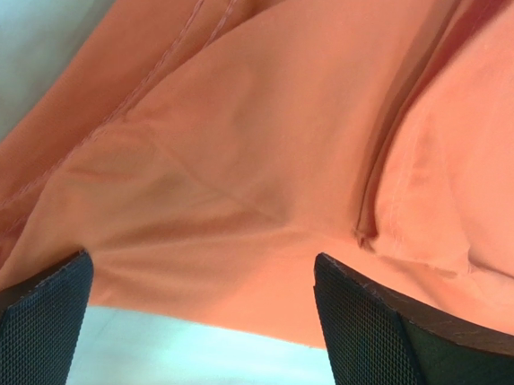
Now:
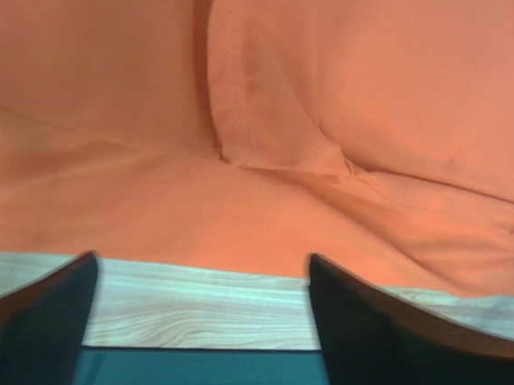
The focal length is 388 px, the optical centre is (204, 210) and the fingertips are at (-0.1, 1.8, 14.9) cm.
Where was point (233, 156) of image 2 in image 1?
[381, 247]
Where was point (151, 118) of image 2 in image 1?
[310, 197]
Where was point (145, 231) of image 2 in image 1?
[257, 302]
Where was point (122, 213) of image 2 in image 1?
[243, 282]
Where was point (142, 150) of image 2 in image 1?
[289, 225]
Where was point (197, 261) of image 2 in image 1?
[292, 336]
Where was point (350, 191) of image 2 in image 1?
[454, 284]
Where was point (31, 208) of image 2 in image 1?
[159, 268]
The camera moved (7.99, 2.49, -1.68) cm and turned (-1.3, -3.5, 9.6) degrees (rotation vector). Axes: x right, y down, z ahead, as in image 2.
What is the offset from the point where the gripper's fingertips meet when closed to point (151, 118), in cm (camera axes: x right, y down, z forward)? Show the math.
Same point in image 1: (310, 197)
Lens distortion: small
Corrected for the turn = (310, 197) rotated by (1.3, 3.5, -9.6) degrees = (332, 168)
Parallax in x = 332 - 151 = 181 px
Pixels from centre = 332 - 204 = 128 px
Depth = (focal length * move right - pixels from centre * move ahead) / parallax = (388 * 7.99 - 128 * (-1.68)) / 181 = (3100.12 - (-215.04)) / 181 = 3315.16 / 181 = 18.3 cm
Right of the camera = (x - centre x) * depth / focal length = (151 - 204) * 18.3 / 388 = -2.5 cm
Down from the camera = (y - centre y) * depth / focal length = (118 - 210) * 18.3 / 388 = -4.3 cm
Offset = (right, down, depth) - fingertips = (-2.5, -4.3, 18.3) - (-0.1, 1.8, 14.9) = (-2.4, -6.1, 3.4) cm
Between the fingers? no
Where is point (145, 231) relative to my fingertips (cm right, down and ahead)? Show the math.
Same point in image 1: (257, 302)
Lens distortion: small
Corrected for the turn = (257, 302) rotated by (1.3, 3.5, -9.6) degrees = (295, 282)
Parallax in x = 295 - 145 = 150 px
Pixels from centre = 295 - 204 = 91 px
Depth = (focal length * move right - pixels from centre * move ahead) / parallax = (388 * 7.99 - 91 * (-1.68)) / 150 = (3100.12 - (-152.88)) / 150 = 3253 / 150 = 21.7 cm
Right of the camera = (x - centre x) * depth / focal length = (145 - 204) * 21.7 / 388 = -3.3 cm
Down from the camera = (y - centre y) * depth / focal length = (231 - 210) * 21.7 / 388 = 1.2 cm
Offset = (right, down, depth) - fingertips = (-3.3, 1.2, 21.7) - (-0.1, 1.8, 14.9) = (-3.2, -0.6, 6.8) cm
Between the fingers? no
